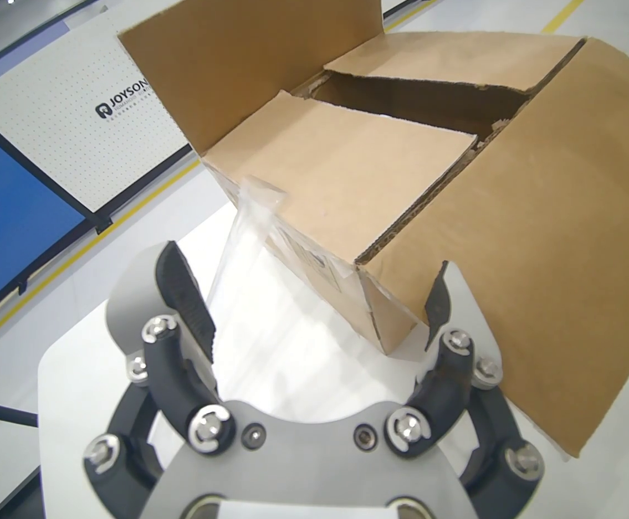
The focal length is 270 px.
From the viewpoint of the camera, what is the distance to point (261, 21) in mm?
239

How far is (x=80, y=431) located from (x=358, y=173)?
45.9cm

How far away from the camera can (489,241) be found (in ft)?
0.417

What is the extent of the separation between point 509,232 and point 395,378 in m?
0.177

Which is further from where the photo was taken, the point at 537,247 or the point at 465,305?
the point at 537,247

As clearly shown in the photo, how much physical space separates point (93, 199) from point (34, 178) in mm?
359

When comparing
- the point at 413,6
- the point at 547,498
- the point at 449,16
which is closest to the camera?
the point at 547,498

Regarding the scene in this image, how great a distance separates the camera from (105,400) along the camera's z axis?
33.5cm

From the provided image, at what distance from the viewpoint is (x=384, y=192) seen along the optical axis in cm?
15.9

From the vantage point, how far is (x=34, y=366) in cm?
134.4

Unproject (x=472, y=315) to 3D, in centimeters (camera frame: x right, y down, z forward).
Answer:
(5.5, 2.0, 9.2)

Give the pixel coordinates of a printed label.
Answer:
(321, 268)

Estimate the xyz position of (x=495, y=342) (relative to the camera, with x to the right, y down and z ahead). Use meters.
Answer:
(0.058, 0.027, 0.086)

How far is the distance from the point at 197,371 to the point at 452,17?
137.36 inches

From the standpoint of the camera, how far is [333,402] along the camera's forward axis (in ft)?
0.836

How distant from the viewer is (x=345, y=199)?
170 mm

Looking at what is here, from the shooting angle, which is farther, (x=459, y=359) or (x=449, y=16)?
(x=449, y=16)

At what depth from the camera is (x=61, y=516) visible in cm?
26.4

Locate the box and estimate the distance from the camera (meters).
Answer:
(349, 168), 0.183 meters
